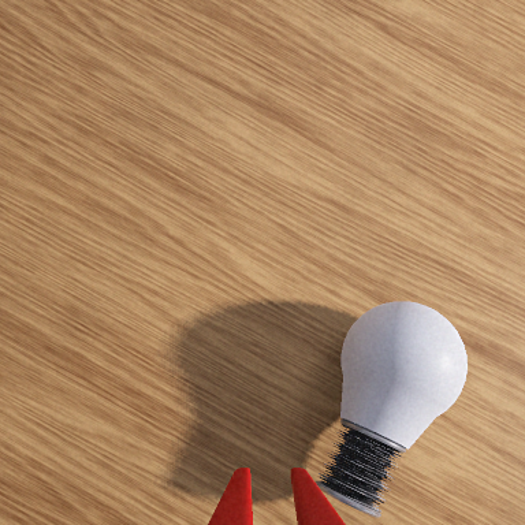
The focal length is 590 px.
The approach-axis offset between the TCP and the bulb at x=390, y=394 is 2.2 inches.
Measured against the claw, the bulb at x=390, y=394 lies right.
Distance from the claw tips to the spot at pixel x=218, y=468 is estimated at 3.5 inches.
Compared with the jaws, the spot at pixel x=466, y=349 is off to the right.
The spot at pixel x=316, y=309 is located 4.2 inches from the end effector's fingertips.
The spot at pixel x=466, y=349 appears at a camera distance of 9.8 inches.
